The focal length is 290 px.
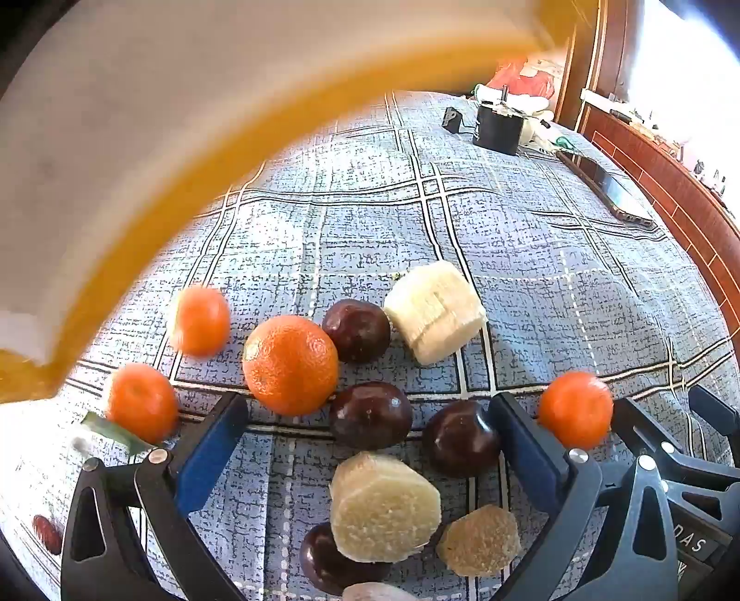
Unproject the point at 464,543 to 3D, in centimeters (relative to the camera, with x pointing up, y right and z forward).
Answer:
(-7.7, 3.2, 6.6)

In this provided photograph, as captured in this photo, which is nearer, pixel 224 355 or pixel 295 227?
pixel 224 355

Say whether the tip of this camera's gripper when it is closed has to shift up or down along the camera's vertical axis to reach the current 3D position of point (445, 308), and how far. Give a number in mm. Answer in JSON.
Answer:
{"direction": "up", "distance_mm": 36}

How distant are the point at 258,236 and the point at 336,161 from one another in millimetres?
103

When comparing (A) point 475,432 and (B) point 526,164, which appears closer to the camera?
(A) point 475,432

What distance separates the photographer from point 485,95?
0.860 feet

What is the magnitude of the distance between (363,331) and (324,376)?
0.086 ft

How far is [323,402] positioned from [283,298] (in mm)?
68

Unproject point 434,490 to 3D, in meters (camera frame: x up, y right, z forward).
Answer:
(-0.050, 0.018, 0.066)

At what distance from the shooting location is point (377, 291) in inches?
5.81

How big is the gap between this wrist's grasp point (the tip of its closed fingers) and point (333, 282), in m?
0.057

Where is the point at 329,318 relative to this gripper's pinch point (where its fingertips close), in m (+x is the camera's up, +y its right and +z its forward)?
(0.032, -0.016, -0.015)

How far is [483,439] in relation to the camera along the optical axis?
85 millimetres

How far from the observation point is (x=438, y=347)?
105mm

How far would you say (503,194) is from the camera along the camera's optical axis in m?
0.214

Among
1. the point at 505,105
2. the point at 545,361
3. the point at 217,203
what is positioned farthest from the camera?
the point at 505,105

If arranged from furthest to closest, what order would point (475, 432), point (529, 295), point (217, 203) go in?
point (217, 203)
point (529, 295)
point (475, 432)

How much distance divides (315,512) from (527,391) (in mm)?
105

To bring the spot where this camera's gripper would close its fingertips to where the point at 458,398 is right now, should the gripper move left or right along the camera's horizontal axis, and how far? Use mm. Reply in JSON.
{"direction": "right", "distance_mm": 39}

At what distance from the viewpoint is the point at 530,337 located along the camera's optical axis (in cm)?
13.1

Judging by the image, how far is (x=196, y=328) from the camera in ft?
0.368

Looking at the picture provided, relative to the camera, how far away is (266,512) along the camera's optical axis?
0.084 metres

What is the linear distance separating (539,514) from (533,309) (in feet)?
0.355

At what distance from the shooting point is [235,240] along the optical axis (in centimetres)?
17.5

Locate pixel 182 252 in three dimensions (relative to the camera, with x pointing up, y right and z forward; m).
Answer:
(0.042, -0.134, 0.170)

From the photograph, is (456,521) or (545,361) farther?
(545,361)

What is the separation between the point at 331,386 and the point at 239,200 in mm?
175
